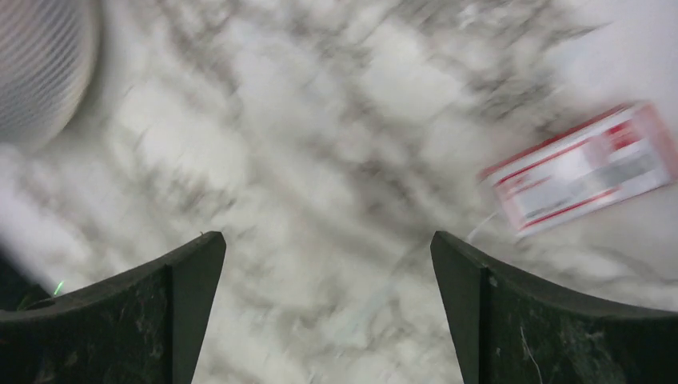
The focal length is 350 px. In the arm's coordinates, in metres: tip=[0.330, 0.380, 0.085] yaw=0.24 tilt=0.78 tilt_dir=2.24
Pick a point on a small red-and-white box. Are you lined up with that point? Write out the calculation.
Small red-and-white box: pixel (584, 168)
Spot straight below the gripper: (371, 205)
Gap right in the picture ≈ 0.103 m
Gap up in the picture ≈ 0.027 m
Picture right, in the arm's axes = (cos(yaw), sin(yaw)) = (cos(0.24), sin(0.24)) = (0.971, 0.238)
Picture up, in the arm's axes = (-sin(yaw), cos(yaw)) = (-0.238, 0.971)
Move = gap right × picture right + gap up × picture up = 0.103 × (0.971, 0.238) + 0.027 × (-0.238, 0.971) = (0.094, 0.051) m
New position = tip + move = (0.330, 0.380) + (0.094, 0.051) = (0.424, 0.431) m
Length of the move = √(0.094² + 0.051²) = 0.107 m
Lined up (within 0.02 m)? 0.107 ≥ 0.02, so no
